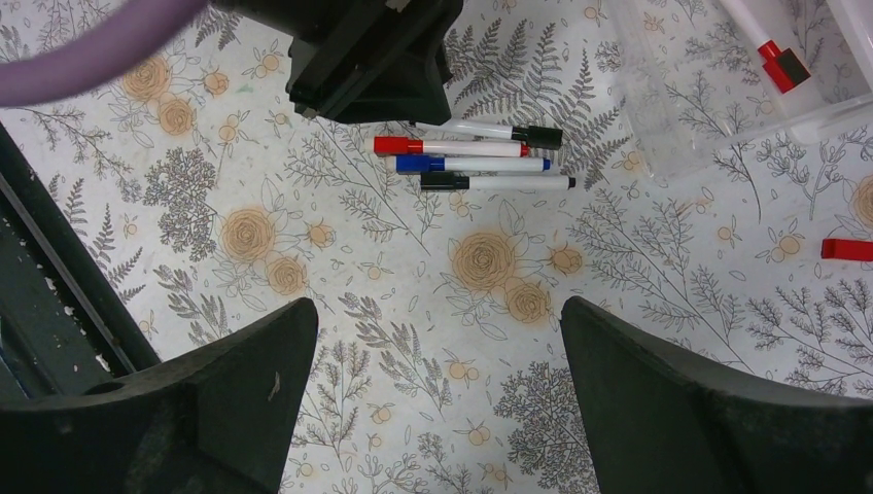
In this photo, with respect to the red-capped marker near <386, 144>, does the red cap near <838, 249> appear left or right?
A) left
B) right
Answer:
B
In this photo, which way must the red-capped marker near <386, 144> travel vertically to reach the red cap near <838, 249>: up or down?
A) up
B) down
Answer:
B
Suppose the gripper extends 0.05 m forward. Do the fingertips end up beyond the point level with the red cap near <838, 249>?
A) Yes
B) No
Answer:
B
